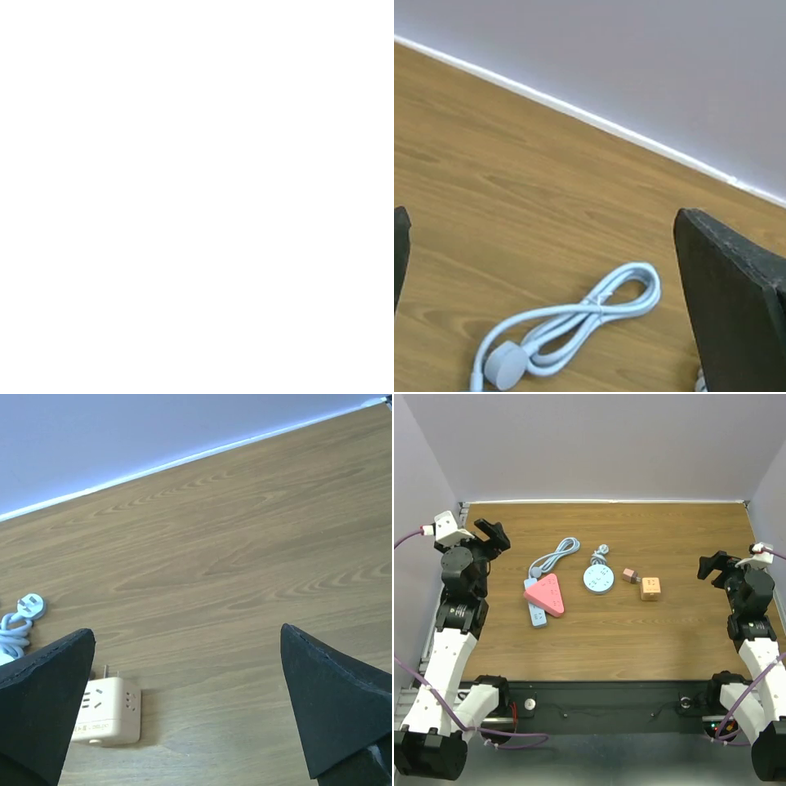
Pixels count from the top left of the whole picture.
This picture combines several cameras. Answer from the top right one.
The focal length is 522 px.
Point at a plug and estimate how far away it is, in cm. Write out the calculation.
Pixel: (507, 365)
Opposite edges: (489, 381), (522, 348)
Apparent size = √((522 - 489)² + (381 - 348)²) = 47 px
True size ≈ 3.6 cm
Depth = focal length × true size / apparent size = 522 × 3.6 / 47 = 40.0 cm
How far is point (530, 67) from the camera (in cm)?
65.7
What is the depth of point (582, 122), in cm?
67.7
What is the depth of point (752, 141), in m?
0.686
